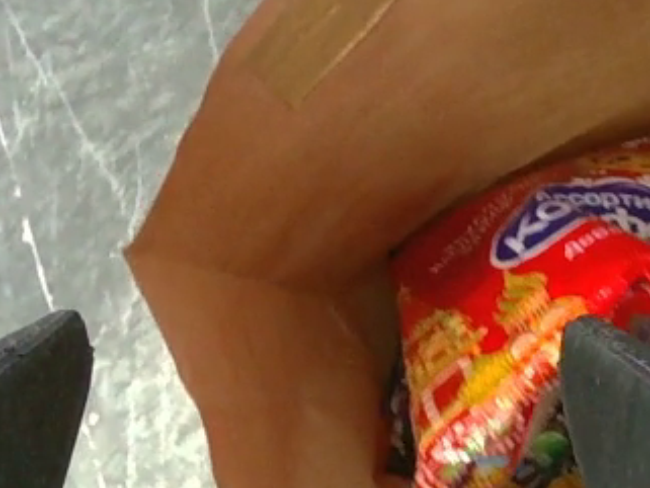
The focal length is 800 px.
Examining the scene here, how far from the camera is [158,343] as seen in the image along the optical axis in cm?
57.5

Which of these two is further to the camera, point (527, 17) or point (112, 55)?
point (112, 55)

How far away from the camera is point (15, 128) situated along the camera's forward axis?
0.668 m

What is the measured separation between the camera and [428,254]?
0.404m

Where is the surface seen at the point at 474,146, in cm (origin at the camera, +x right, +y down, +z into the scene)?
(7.6, -4.9, 40.0)

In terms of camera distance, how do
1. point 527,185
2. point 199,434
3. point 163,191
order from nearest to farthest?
point 163,191, point 527,185, point 199,434

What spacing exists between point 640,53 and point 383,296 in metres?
0.199

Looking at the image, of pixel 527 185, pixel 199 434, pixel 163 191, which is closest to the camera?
pixel 163 191

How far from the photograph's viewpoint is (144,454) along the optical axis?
0.568 meters

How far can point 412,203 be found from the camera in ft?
1.380

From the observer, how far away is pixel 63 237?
24.76 inches

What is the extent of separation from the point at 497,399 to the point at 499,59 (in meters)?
0.156

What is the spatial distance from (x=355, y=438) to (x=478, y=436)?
5.04 inches

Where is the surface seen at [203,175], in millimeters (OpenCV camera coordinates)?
(-42, -24, 281)

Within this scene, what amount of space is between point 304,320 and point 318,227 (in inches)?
2.09

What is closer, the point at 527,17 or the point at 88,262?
the point at 527,17

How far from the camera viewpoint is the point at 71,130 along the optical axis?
639mm

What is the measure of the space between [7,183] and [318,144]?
423 millimetres

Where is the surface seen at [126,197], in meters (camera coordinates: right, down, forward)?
(-0.149, -0.035, 0.605)

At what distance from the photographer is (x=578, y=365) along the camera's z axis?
136 millimetres

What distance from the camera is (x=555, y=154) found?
41.8cm

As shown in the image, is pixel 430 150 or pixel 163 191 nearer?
pixel 163 191
